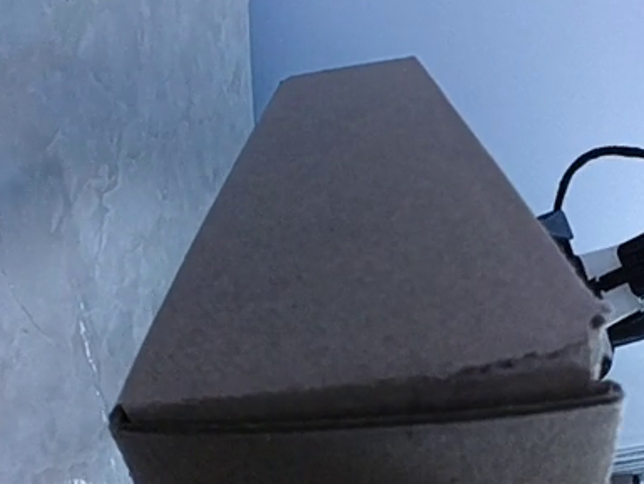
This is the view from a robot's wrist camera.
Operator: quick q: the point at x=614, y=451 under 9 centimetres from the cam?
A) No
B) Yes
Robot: B)
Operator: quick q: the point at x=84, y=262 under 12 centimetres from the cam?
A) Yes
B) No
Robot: B)
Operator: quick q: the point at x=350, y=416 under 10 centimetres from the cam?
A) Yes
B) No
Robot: A)
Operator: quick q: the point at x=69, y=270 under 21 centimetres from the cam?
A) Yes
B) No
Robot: B)
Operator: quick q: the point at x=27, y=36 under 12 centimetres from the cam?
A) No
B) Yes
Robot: A)
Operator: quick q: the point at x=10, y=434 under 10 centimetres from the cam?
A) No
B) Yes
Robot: A)
